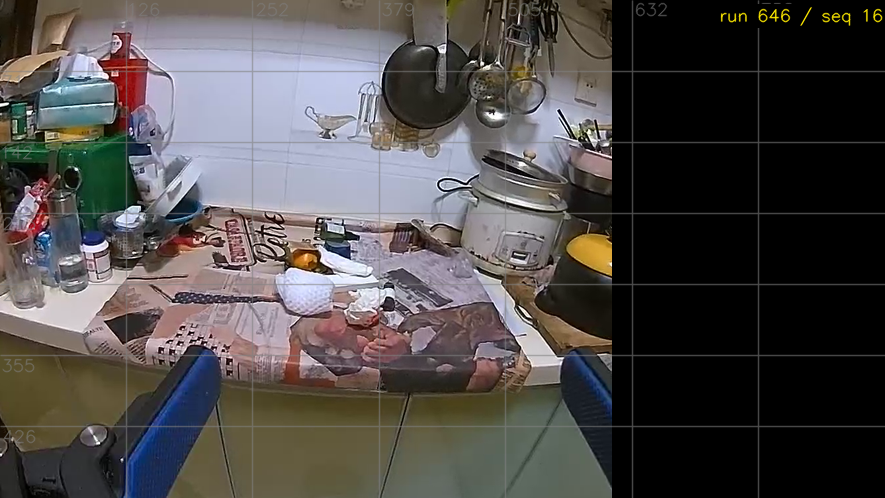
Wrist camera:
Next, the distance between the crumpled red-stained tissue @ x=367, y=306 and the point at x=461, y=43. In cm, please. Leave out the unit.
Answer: 68
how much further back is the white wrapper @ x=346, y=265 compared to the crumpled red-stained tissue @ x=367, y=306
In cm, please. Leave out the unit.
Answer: 17
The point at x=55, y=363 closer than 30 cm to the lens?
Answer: no
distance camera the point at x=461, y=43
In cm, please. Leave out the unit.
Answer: 86
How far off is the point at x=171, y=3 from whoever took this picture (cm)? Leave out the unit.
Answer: 88
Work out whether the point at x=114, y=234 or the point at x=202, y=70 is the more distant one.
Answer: point at x=202, y=70
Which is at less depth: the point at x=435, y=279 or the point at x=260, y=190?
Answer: point at x=435, y=279
